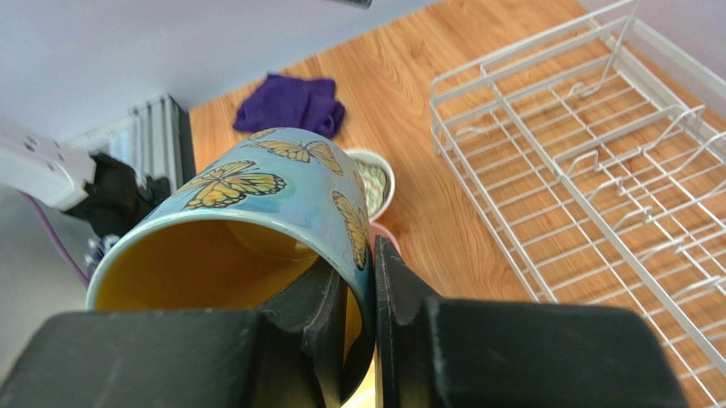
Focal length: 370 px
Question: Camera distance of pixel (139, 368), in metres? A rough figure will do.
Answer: Somewhere near 0.03 m.

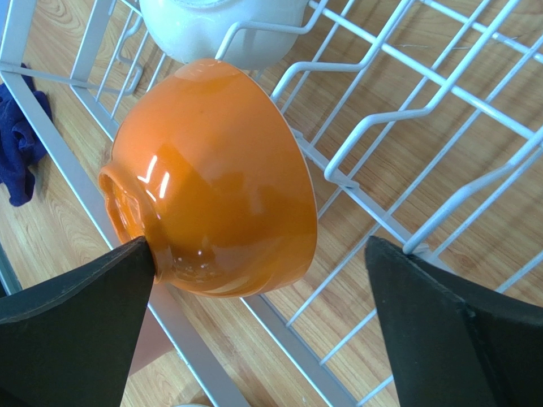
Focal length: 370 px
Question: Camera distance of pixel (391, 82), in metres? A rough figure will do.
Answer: Somewhere near 0.21 m.

